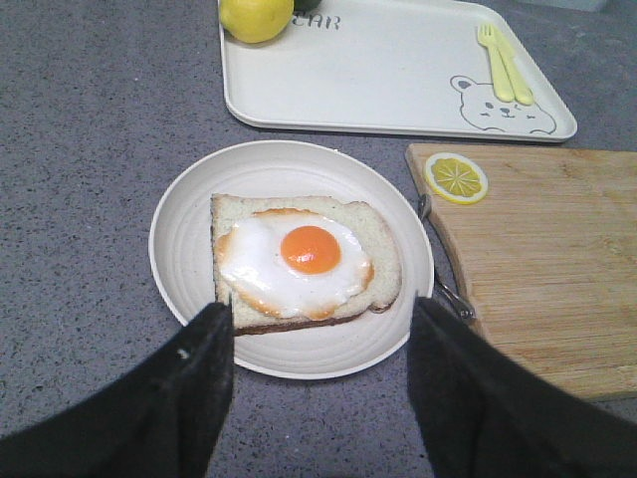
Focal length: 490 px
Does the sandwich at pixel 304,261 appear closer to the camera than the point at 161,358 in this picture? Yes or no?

no

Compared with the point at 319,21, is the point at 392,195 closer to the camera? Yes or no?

yes

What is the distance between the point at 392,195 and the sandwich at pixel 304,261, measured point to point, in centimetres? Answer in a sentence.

That's roughly 10.3 cm.

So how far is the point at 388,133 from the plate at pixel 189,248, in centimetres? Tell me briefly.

About 22.7 cm.

